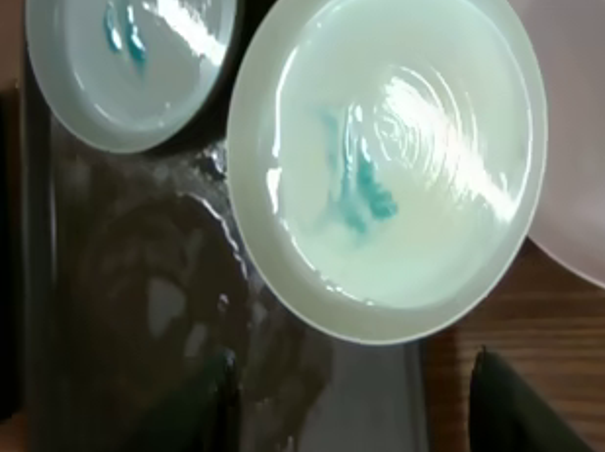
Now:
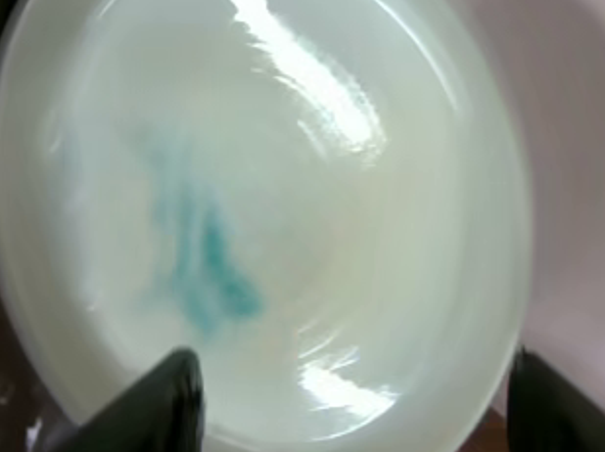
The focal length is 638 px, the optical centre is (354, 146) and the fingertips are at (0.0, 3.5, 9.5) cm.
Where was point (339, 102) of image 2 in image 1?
[440, 71]
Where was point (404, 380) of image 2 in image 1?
[491, 242]
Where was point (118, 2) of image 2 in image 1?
[306, 31]
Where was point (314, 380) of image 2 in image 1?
[431, 253]
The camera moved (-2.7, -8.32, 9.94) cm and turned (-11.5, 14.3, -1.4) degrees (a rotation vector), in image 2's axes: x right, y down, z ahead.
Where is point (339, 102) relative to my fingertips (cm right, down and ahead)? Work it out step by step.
Same point in image 1: (440, 71)
Lens distortion: small
With the camera's turn undone = (440, 71) rotated by (11.5, -14.3, 1.4) degrees = (283, -64)
Disparity in y = -64 − 102 = -166 px
Pixels from centre = -64 − 146 = -210 px
Depth = (focal length × move down − pixels from centre × move ahead) ÷ disparity = (638 × (-8.32) − (-210) × 9.94) ÷ (-166) = (-5308.16 − (-2087.4)) ÷ (-166) = -3220.76 ÷ (-166) = 19.4 cm
Right of the camera = (x − centre x) × depth ÷ focal length = (339 − 354) × 19.4 ÷ 638 = -0.5 cm
Down from the camera = (y − centre y) × depth ÷ focal length = (102 − 146) × 19.4 ÷ 638 = -1.3 cm
Offset = (right, down, depth) − fingertips = (-0.5, -1.3, 19.4) − (0.0, 3.5, 9.5) = (-0.5, -4.8, 9.9) cm
Between the fingers? no
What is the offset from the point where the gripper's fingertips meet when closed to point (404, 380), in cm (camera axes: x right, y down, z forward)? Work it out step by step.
Same point in image 1: (491, 242)
Lens distortion: small
With the camera's turn undone = (491, 242) rotated by (11.5, -14.3, 1.4) degrees = (328, 113)
Disparity in y = 113 − 380 = -267 px
Pixels from centre = 113 − 146 = -33 px
Depth = (focal length × move down − pixels from centre × move ahead) ÷ disparity = (638 × (-8.32) − (-33) × 9.94) ÷ (-267) = (-5308.16 − (-328.02)) ÷ (-267) = -4980.14 ÷ (-267) = 18.7 cm
Right of the camera = (x − centre x) × depth ÷ focal length = (404 − 354) × 18.7 ÷ 638 = 1.5 cm
Down from the camera = (y − centre y) × depth ÷ focal length = (380 − 146) × 18.7 ÷ 638 = 6.9 cm
Offset = (right, down, depth) − fingertips = (1.5, 6.9, 18.7) − (0.0, 3.5, 9.5) = (1.5, 3.4, 9.2) cm
Between the fingers? no
